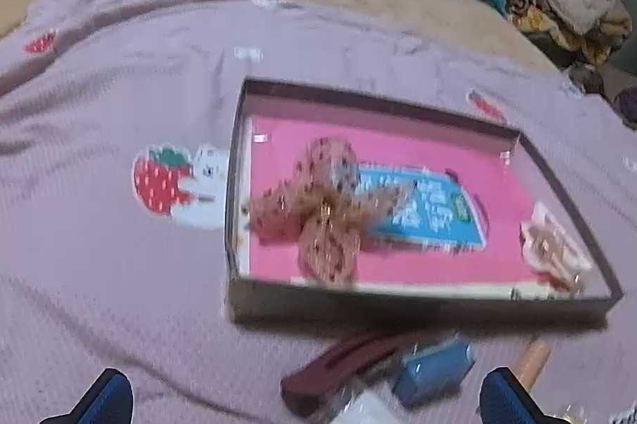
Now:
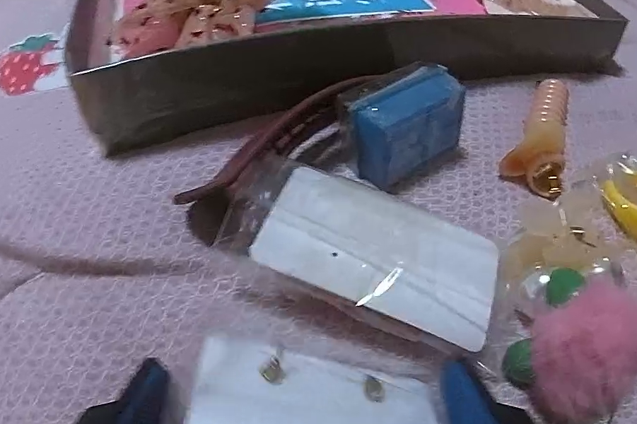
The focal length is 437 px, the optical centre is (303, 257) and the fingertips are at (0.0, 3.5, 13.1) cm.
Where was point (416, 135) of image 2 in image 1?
[434, 383]
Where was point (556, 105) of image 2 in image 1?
[536, 364]
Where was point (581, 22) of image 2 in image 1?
[583, 301]
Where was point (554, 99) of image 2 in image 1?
[537, 358]
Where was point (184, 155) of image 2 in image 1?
[287, 342]
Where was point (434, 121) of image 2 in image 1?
[447, 377]
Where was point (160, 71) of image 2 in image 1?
[294, 293]
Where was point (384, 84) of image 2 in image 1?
[427, 344]
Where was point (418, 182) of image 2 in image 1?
[425, 405]
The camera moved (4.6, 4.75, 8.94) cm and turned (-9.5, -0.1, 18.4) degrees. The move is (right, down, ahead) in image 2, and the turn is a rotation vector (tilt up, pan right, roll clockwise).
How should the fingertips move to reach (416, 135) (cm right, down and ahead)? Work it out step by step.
Match in image 1: (434, 383)
Lens distortion: too large to triangulate
Estimated depth ≈ 14.1 cm
Right of the camera ≈ 3.8 cm
Down from the camera ≈ -4.2 cm
Offset = (right, down, depth) - fingertips = (3.8, -4.2, 14.1) - (0.0, 3.5, 13.1) = (3.8, -7.7, 1.0) cm
Between the fingers? no
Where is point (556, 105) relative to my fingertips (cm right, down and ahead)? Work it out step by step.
Match in image 1: (536, 364)
Lens distortion: too large to triangulate
Estimated depth ≈ 17.0 cm
Right of the camera ≈ 11.8 cm
Down from the camera ≈ -7.1 cm
Offset = (right, down, depth) - fingertips = (11.8, -7.1, 17.0) - (0.0, 3.5, 13.1) = (11.8, -10.6, 3.9) cm
Between the fingers? no
